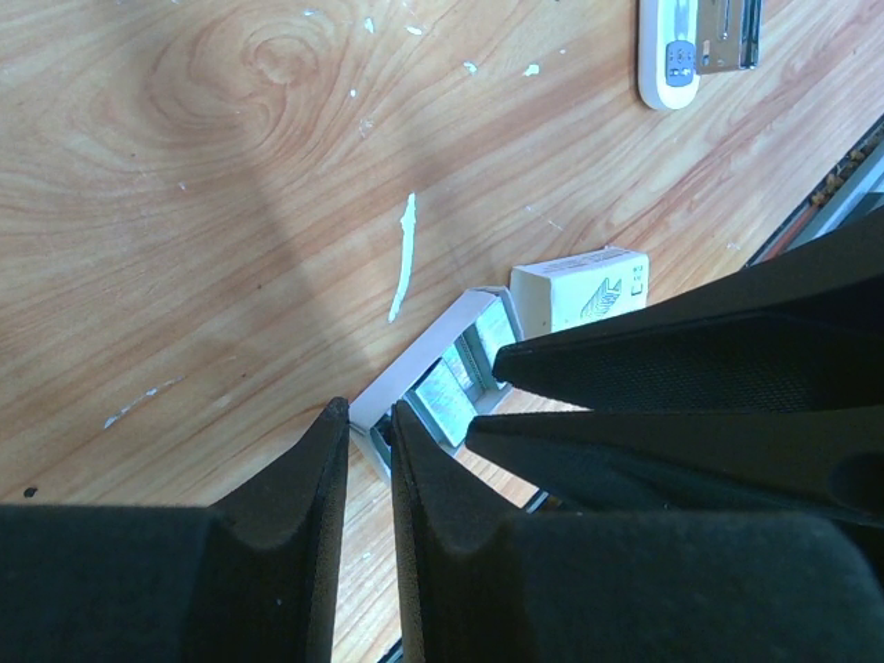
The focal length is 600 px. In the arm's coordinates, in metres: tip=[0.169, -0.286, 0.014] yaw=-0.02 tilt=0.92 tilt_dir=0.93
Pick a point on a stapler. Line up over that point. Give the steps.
Stapler: pixel (696, 42)
Spot straight below the gripper: (357, 407)
Offset right in the image ~ 0.123 m
Offset up in the image ~ 0.108 m
Image right, in the arm's axes = (cos(yaw), sin(yaw)) = (cos(-0.02), sin(-0.02)) = (1.000, -0.020)
Image up, in the arm's axes = (-sin(yaw), cos(yaw)) = (0.020, 1.000)
Move = offset right * image right + offset up * image up = 0.123 * (1.000, -0.020) + 0.108 * (0.020, 1.000) = (0.125, 0.106) m
Goal = tip + move = (0.169, -0.286) + (0.125, 0.106) = (0.294, -0.180) m
Distance to move = sqrt(0.125**2 + 0.106**2) = 0.164 m
Lined up before moving (within 0.02 m)? 0.164 >= 0.02, so no
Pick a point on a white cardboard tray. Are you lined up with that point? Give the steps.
White cardboard tray: pixel (420, 362)
Spot straight below the gripper: (357, 407)
Offset right in the image ~ 0.018 m
Offset up in the image ~ 0.010 m
Image right, in the arm's axes = (cos(yaw), sin(yaw)) = (cos(-0.02), sin(-0.02)) = (1.000, -0.020)
Image up, in the arm's axes = (-sin(yaw), cos(yaw)) = (0.020, 1.000)
Move = offset right * image right + offset up * image up = 0.018 * (1.000, -0.020) + 0.010 * (0.020, 1.000) = (0.018, 0.010) m
Goal = tip + move = (0.169, -0.286) + (0.018, 0.010) = (0.187, -0.276) m
Distance to move = sqrt(0.018**2 + 0.010**2) = 0.021 m
Lined up (within 0.02 m)? 0.021 >= 0.02, so no
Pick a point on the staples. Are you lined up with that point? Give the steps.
Staples: pixel (448, 394)
Spot straight below the gripper: (357, 407)
Offset right in the image ~ 0.025 m
Offset up in the image ~ 0.001 m
Image right, in the arm's axes = (cos(yaw), sin(yaw)) = (cos(-0.02), sin(-0.02)) = (1.000, -0.020)
Image up, in the arm's axes = (-sin(yaw), cos(yaw)) = (0.020, 1.000)
Move = offset right * image right + offset up * image up = 0.025 * (1.000, -0.020) + 0.001 * (0.020, 1.000) = (0.025, 0.001) m
Goal = tip + move = (0.169, -0.286) + (0.025, 0.001) = (0.194, -0.285) m
Distance to move = sqrt(0.025**2 + 0.001**2) = 0.025 m
Lined up (within 0.02 m)? 0.025 >= 0.02, so no
